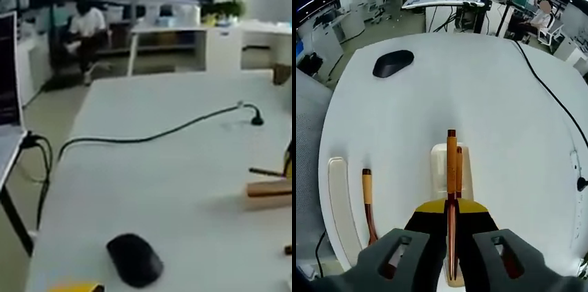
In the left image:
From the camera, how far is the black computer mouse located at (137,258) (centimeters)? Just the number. 39.7
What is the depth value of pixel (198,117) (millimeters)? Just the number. 861
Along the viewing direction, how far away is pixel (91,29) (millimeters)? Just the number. 4118
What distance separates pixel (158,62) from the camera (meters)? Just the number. 4.468
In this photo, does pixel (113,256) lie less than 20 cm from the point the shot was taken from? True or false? false
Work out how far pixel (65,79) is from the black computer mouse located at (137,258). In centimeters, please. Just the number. 463.5
